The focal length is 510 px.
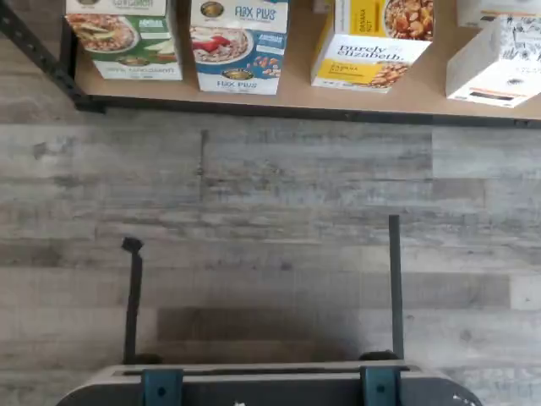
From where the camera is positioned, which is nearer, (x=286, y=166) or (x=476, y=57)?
(x=476, y=57)

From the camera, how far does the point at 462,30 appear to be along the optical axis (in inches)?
35.08

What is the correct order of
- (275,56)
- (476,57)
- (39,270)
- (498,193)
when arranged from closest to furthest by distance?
(275,56), (476,57), (39,270), (498,193)

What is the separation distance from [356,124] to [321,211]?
0.567 feet

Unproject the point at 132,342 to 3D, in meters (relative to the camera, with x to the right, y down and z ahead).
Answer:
(-0.249, 0.222, 0.878)

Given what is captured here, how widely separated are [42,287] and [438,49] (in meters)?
0.791

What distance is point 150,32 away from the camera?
67.2cm

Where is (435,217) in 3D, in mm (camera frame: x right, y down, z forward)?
(288, 10, 931)

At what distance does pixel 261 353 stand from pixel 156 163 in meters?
0.381

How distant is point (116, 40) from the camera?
0.690 meters

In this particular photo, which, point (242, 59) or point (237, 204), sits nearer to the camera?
point (242, 59)

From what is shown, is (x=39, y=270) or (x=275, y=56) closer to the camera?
(x=275, y=56)

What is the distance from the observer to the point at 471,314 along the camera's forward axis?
0.920 m

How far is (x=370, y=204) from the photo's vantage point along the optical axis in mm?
924

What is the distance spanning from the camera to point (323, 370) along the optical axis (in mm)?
621

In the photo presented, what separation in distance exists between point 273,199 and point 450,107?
342mm

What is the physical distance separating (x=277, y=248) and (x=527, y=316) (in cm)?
46.9

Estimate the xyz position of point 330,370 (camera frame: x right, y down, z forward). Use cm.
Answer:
(6.5, 19.1, 62.1)

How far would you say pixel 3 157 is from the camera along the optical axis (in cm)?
89.1

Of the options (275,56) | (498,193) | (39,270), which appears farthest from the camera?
(498,193)

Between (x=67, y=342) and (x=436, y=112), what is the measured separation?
2.426 ft

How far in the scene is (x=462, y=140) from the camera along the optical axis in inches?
37.43

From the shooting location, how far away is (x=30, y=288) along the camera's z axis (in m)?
0.875
